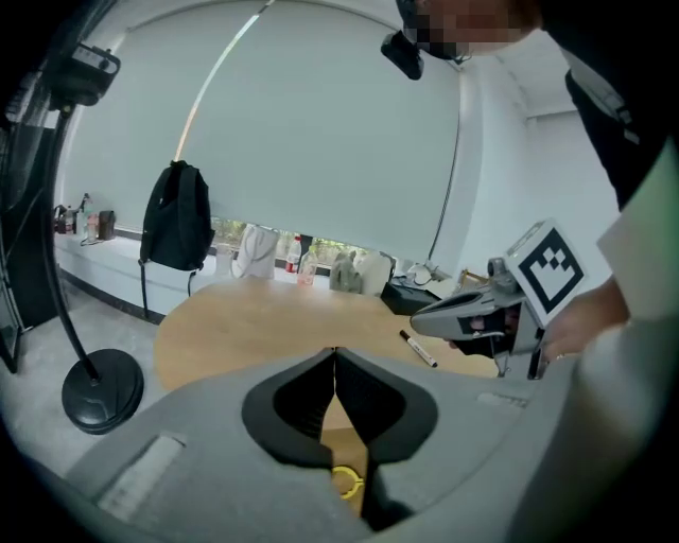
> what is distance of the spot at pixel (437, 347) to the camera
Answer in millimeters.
Looks like 419 mm.
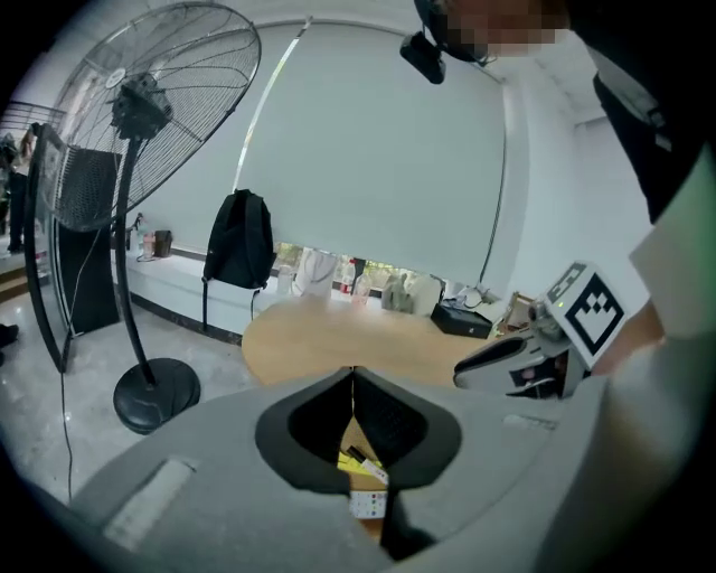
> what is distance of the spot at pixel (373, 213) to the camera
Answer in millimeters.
Looks like 943 mm.
